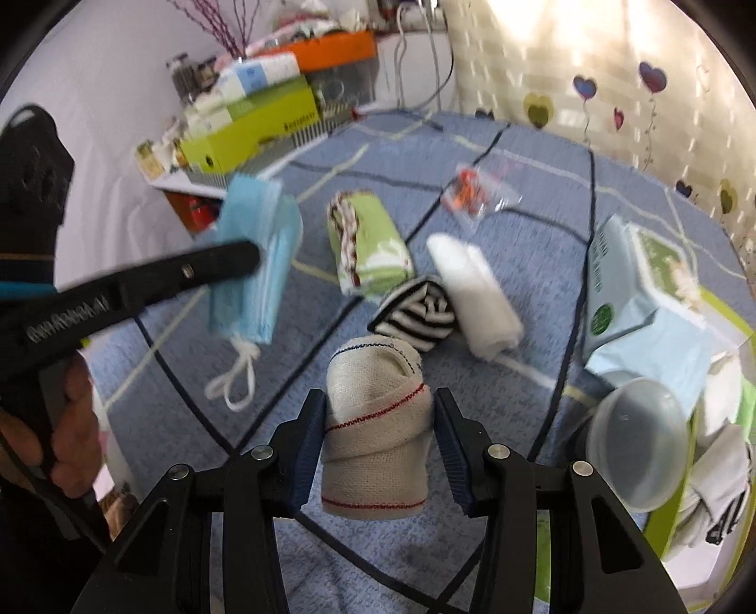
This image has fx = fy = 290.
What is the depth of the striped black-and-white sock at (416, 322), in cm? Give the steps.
True span ≈ 4.4 cm
Endpoints: (392, 290), (435, 346)
Span in pixels = sqrt((435 - 392)^2 + (346 - 290)^2) = 71 px
Distance = focal length * true span / span in pixels = 290 * 4.4 / 71 = 18.0 cm
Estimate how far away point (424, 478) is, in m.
0.10
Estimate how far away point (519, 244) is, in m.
0.23
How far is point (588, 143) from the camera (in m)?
0.35
